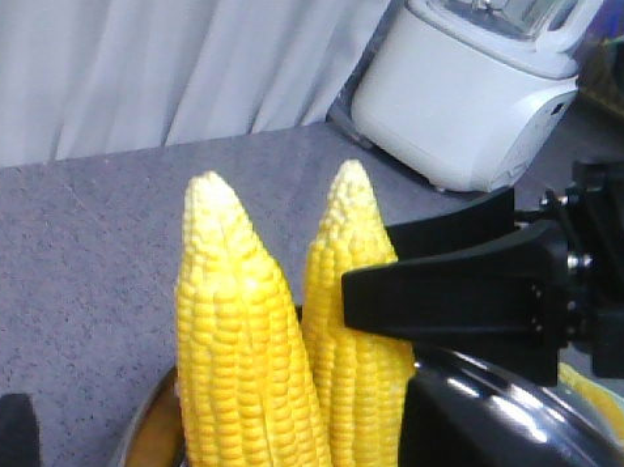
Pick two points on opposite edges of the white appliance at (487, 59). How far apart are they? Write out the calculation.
Physical size: about 21.3 cm
Endpoints: (402, 11), (567, 105)
Size in pixels = sqrt((567 - 402)^2 + (105 - 11)^2) = 190 px
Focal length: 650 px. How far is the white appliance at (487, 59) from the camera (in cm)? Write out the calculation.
Distance from the camera = focal length * physical size / size in pixels = 650 * 21.3 / 190 = 72.9 cm
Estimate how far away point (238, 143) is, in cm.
72.4
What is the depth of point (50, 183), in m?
0.545
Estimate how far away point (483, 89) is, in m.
0.696
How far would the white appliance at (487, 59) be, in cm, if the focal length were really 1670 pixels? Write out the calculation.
Distance from the camera = focal length * physical size / size in pixels = 1670 * 21.3 / 190 = 187.2 cm
